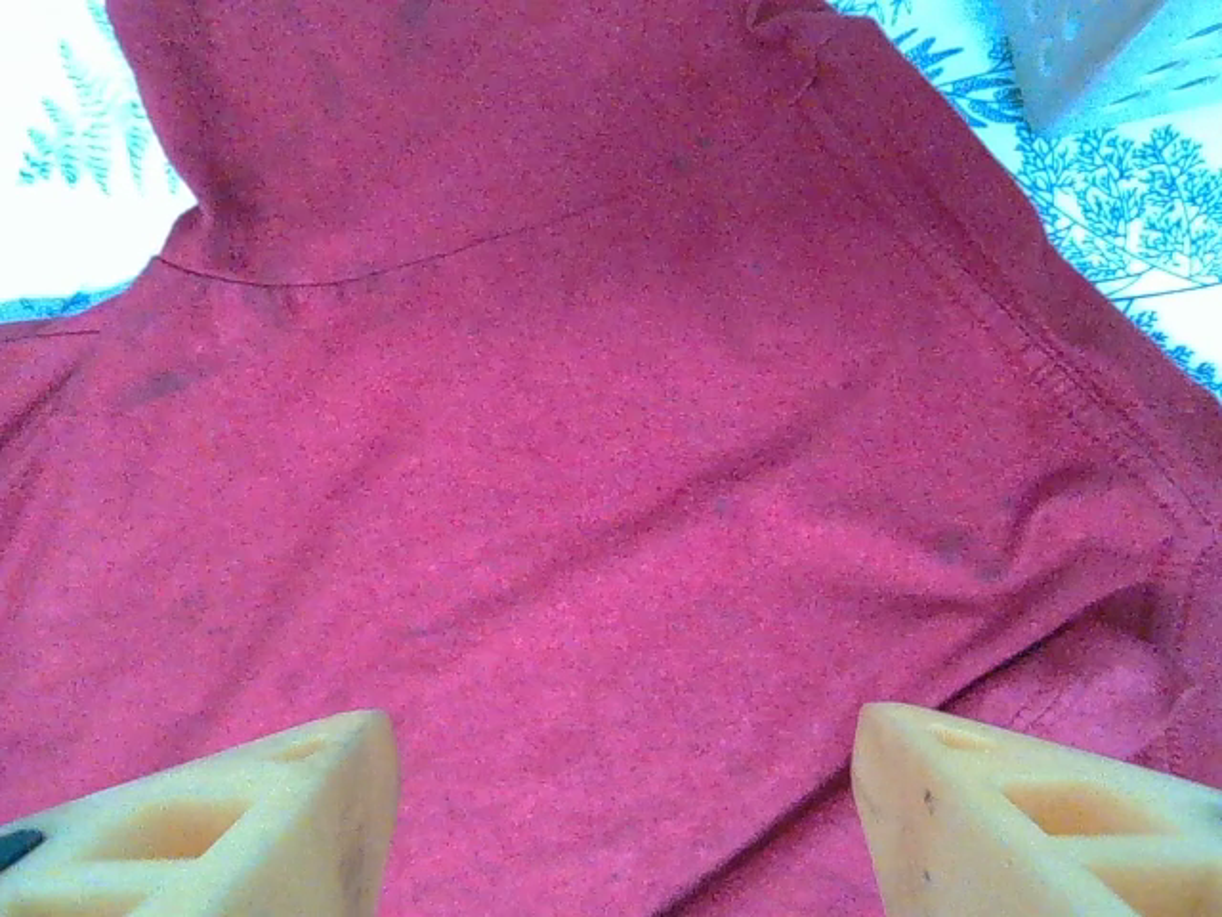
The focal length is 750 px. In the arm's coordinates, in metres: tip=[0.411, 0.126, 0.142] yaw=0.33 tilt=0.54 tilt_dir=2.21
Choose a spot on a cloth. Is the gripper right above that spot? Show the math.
Cloth: pixel (575, 402)
Spot straight below the gripper: (697, 610)
Gap right in the picture ~ -0.035 m
Gap up in the picture ~ 0.063 m
Picture right, in the arm's axes = (cos(yaw), sin(yaw)) = (cos(0.33), sin(0.33)) = (0.946, 0.324)
Picture up, in the arm's axes = (-sin(yaw), cos(yaw)) = (-0.324, 0.946)
Move = gap right * picture right + gap up * picture up = -0.035 * (0.946, 0.324) + 0.063 * (-0.324, 0.946) = (-0.054, 0.048) m
Goal = tip + move = (0.411, 0.126) + (-0.054, 0.048) = (0.357, 0.174) m
Distance to move = sqrt((-0.054)**2 + 0.048**2) = 0.072 m
Lined up (within 0.02 m)? 0.072 >= 0.02, so no
